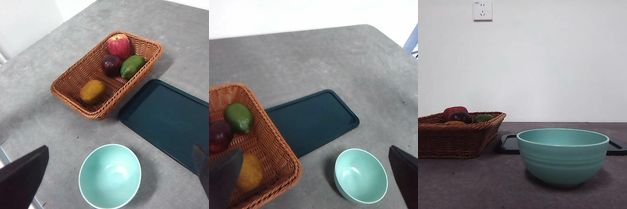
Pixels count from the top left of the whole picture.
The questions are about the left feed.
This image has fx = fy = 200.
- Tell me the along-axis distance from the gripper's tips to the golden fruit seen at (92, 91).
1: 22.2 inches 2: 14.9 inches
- 2: 14.9 inches
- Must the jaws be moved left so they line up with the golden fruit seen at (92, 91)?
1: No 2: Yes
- 2: Yes
